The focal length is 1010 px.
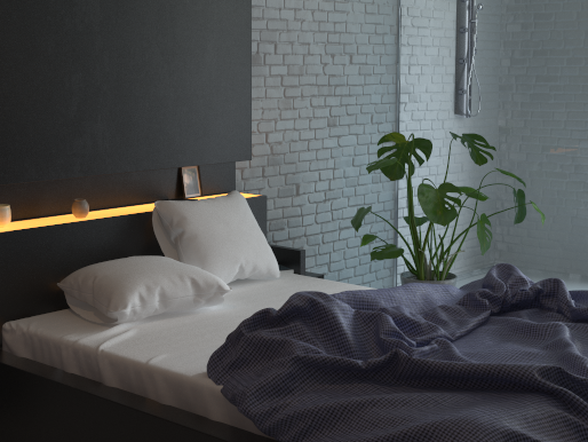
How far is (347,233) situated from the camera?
19.6 ft

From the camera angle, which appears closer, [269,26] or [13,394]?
[13,394]

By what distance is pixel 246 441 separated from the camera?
291 cm

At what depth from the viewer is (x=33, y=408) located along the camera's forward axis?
353 cm

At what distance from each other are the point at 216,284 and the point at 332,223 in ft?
6.46

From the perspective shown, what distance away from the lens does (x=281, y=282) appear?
4542 millimetres

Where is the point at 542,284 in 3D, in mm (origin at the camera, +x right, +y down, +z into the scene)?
(888, 225, 3653)

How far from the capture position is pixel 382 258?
17.7 feet

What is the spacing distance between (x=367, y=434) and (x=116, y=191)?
7.20 ft

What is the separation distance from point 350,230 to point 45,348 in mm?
2700

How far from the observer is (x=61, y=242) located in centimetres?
403

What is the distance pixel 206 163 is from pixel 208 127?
17 cm

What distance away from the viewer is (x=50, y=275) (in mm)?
4008

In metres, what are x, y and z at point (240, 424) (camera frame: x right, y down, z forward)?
(-0.16, 0.60, 3.02)

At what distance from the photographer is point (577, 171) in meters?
5.53

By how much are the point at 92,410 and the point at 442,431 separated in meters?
1.28

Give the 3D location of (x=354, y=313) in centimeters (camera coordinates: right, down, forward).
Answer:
(19, 29, 327)

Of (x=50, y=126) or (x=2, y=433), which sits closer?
(x=2, y=433)

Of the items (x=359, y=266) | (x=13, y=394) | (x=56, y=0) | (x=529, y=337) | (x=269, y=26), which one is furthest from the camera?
(x=359, y=266)

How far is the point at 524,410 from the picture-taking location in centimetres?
263

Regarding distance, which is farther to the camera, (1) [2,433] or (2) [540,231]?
(2) [540,231]

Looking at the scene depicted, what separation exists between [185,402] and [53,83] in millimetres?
1566

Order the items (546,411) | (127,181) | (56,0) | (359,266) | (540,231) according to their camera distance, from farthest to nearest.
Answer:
(359,266)
(540,231)
(127,181)
(56,0)
(546,411)
